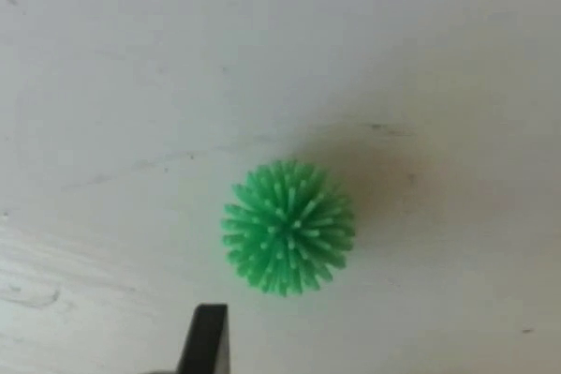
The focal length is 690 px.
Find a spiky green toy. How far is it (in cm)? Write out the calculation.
Position in the image: (288, 227)
Edge pixels: (288, 159), (288, 296)
Size in pixels = 296 - 159 = 137 px
Physical size ≈ 3.9 cm
Distance from the camera = focal length · physical size / size in pixels = 690 · 3.9 / 137 = 19.6 cm
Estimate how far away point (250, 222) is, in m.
0.193
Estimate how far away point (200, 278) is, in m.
0.219
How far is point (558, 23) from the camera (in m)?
0.206
